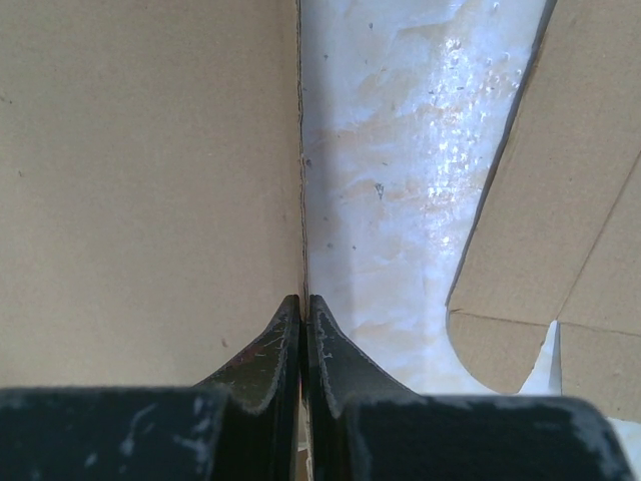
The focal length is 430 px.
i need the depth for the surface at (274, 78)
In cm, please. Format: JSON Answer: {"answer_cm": 15.5}
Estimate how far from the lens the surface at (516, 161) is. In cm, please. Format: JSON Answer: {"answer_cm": 16.3}
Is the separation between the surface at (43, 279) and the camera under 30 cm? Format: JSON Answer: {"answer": true}
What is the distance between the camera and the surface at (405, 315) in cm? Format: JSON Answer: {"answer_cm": 19.9}
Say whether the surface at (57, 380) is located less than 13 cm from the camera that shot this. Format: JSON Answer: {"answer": false}
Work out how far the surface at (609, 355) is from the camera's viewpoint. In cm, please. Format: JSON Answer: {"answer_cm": 19.8}
